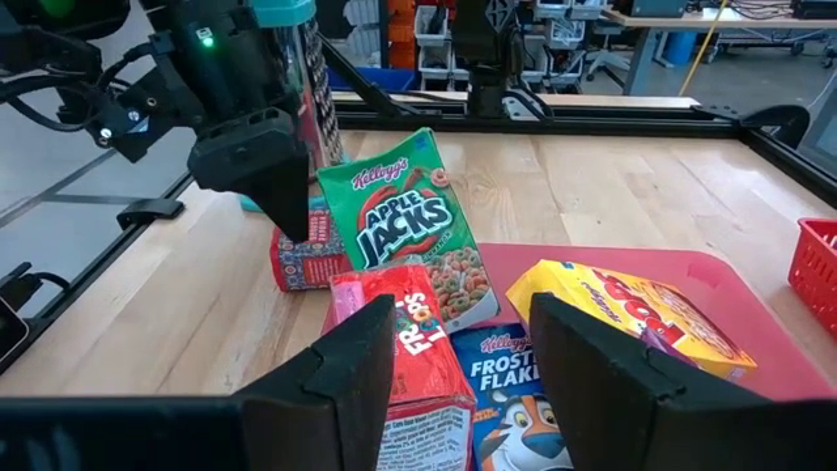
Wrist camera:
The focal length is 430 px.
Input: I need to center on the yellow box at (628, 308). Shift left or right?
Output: Right.
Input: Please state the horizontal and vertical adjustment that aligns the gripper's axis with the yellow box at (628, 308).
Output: Right 4.1 inches, down 2.4 inches.
